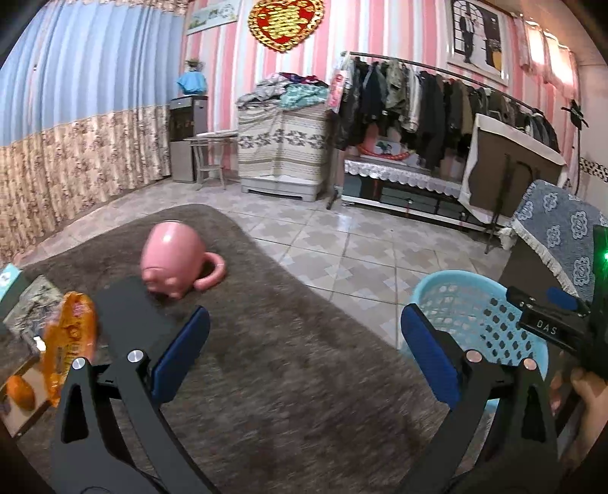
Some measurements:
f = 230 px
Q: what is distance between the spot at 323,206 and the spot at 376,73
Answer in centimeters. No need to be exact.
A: My estimate is 119cm.
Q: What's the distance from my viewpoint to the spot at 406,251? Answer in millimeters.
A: It's roughly 1390mm from the lens.
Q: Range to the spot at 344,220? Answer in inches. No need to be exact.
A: The depth is 68in.
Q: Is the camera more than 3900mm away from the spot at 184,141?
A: No
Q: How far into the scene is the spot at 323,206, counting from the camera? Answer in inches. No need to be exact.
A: It's 77in away.
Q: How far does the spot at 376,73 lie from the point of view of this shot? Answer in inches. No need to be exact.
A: It's about 54in away.
